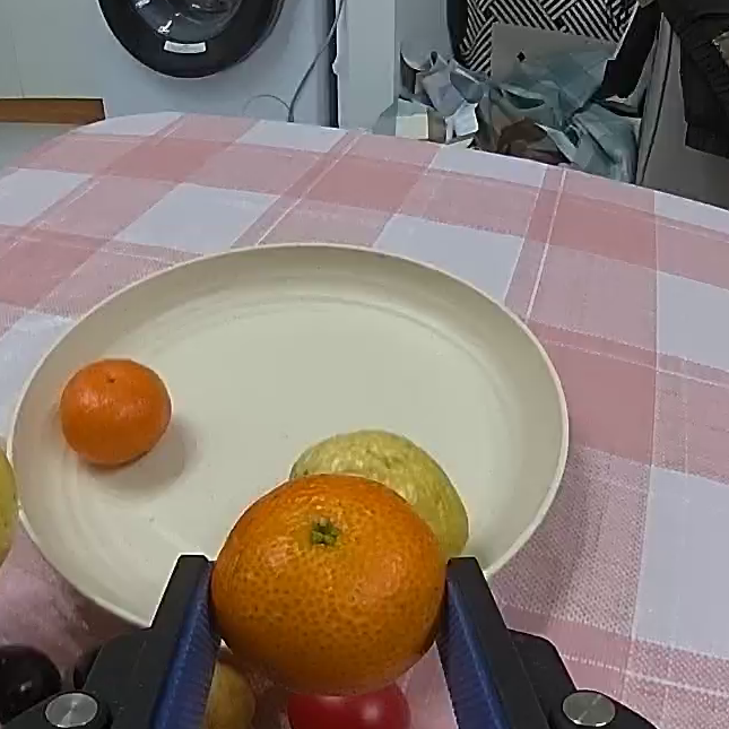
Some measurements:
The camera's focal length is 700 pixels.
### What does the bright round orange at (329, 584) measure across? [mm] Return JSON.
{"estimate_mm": 37}

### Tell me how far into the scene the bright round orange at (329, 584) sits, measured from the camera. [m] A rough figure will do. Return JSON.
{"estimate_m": 0.10}

